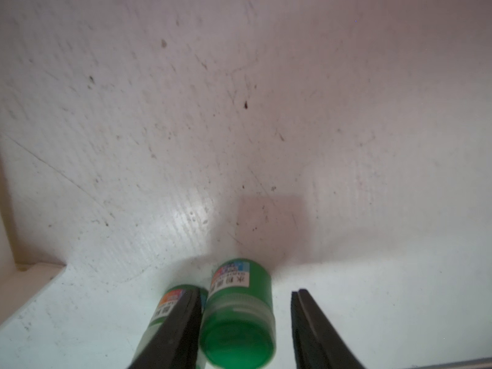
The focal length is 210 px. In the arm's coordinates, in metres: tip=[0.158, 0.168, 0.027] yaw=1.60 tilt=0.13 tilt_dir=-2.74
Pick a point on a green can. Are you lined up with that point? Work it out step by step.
Green can: pixel (239, 319)
Going straight down, the gripper lands at: (251, 302)
Error right in the image ≈ -0.005 m
Error up in the image ≈ 0.005 m, after correcting for the viewing angle (in raw pixels, the point is below the landing spot)
Image right, in the arm's axes = (cos(yaw), sin(yaw)) = (cos(1.60), sin(1.60)) = (-0.029, 1.000)
Image up, in the arm's axes = (-sin(yaw), cos(yaw)) = (-1.000, -0.029)
Move = error right × image right + error up × image up = -0.005 × (-0.029, 1.000) + 0.005 × (-1.000, -0.029) = (-0.005, -0.005) m
New position = tip + move = (0.158, 0.168) + (-0.005, -0.005) = (0.153, 0.163) m
Distance to move = √((-0.005)² + (-0.005)²) = 0.007 m
Lined up (within 0.02 m)? 0.007 < 0.02, so yes
